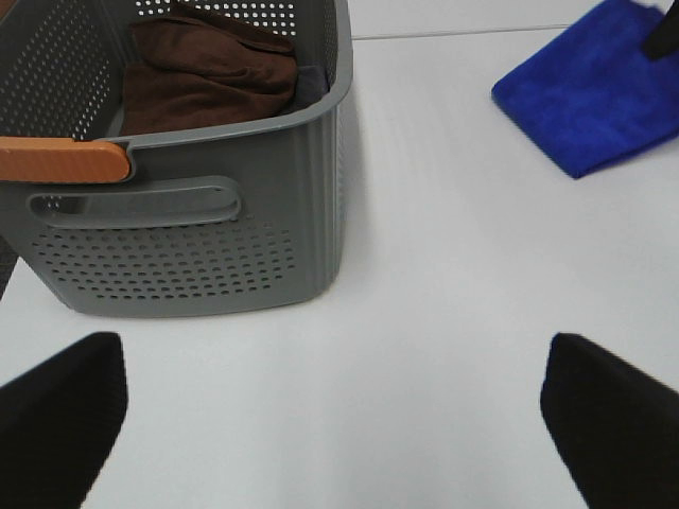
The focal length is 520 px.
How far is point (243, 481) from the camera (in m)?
0.338
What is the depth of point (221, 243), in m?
0.348
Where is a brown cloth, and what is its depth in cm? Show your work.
Pixel: (207, 74)
Endpoints: (125, 71), (295, 54)
Size in the image = √((295 − 125)² + (71 − 54)²) = 171 px
Real size ≈ 19.8 cm
Distance from the camera = focal length × real size / size in the image = 520 × 19.8 / 171 = 60.2 cm
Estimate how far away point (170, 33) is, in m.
0.590
